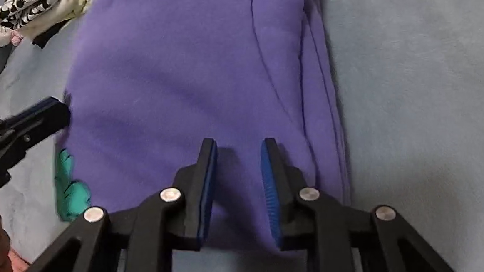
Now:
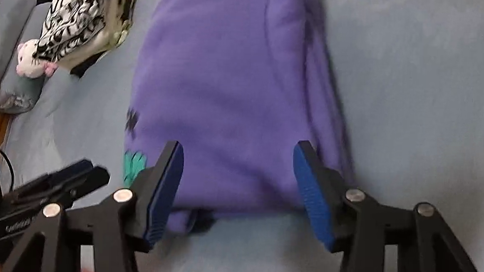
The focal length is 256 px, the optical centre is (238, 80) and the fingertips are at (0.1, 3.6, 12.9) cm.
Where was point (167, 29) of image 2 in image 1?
out of view
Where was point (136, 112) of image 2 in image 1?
[69, 94]
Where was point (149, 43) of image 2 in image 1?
[98, 6]
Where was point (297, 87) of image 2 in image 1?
[288, 77]
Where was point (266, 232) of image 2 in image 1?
out of view
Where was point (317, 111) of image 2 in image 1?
[313, 117]
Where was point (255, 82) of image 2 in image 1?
[230, 66]
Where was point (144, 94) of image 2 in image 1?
[81, 70]
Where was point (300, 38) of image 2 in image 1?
[296, 12]
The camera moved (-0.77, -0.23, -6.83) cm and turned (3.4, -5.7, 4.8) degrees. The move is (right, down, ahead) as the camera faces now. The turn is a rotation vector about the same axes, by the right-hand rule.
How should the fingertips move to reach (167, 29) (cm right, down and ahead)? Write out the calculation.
In image 1: out of view, so can't triangulate
Depth by eye ~ 26.6 cm
Right of the camera ~ -7.7 cm
Down from the camera ~ -5.5 cm
From the fingertips = (right, down, depth) - fingertips = (-7.7, -5.5, 26.6) - (0.1, 3.6, 12.9) = (-7.8, -9.1, 13.7) cm
Between the fingers? no
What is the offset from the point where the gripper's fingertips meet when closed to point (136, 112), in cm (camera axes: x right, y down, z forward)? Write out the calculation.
In image 1: (69, 94)
Lens distortion: too large to triangulate
Depth by eye ~ 23.4 cm
Right of the camera ~ -9.9 cm
Down from the camera ~ 3.1 cm
From the fingertips = (right, down, depth) - fingertips = (-9.9, 3.1, 23.4) - (0.1, 3.6, 12.9) = (-10.0, -0.5, 10.5) cm
Between the fingers? no
